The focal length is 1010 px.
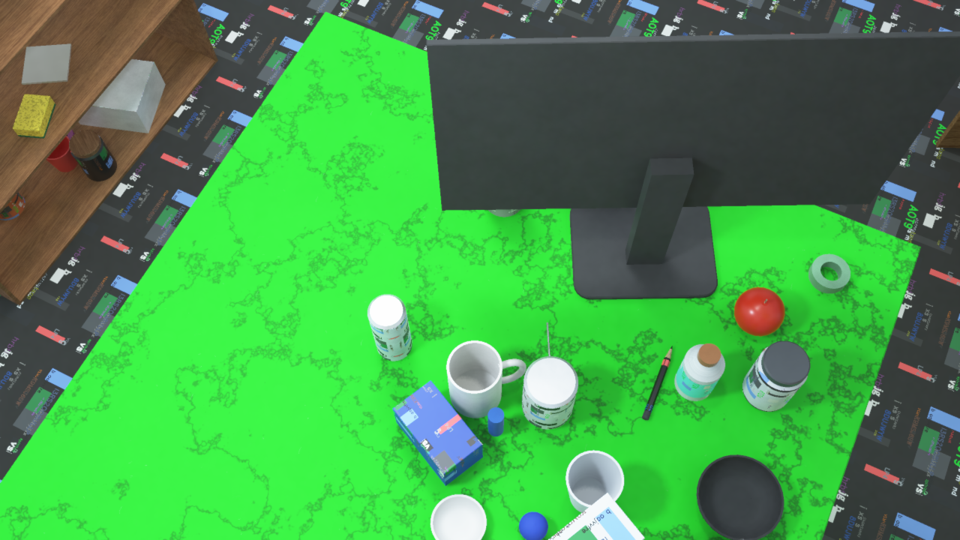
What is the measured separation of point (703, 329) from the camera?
151.9cm

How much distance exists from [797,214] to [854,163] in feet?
0.86

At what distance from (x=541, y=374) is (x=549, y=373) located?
0.01 m

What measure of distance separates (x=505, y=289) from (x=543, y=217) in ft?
0.45

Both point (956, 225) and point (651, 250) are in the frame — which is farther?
point (956, 225)

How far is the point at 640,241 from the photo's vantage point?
4.873ft

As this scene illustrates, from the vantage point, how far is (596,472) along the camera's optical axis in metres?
1.40

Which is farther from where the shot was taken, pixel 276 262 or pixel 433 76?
pixel 276 262

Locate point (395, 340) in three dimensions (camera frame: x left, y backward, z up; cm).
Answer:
(11.9, -142.8, -10.0)

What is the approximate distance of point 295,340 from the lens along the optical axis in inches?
59.80

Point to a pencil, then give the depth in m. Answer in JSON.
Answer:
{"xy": [657, 385], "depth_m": 1.472}

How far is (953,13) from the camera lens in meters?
2.75

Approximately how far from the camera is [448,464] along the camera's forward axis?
53.79 inches

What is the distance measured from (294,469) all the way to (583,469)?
0.41 m

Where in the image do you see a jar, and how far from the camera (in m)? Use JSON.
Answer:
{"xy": [776, 376], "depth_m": 1.360}

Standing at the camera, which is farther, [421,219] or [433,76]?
[421,219]

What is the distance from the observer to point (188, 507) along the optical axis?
1414mm

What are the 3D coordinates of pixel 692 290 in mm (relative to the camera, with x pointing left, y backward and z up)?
(-323, -1536, -31)

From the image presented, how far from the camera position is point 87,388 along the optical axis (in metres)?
1.49
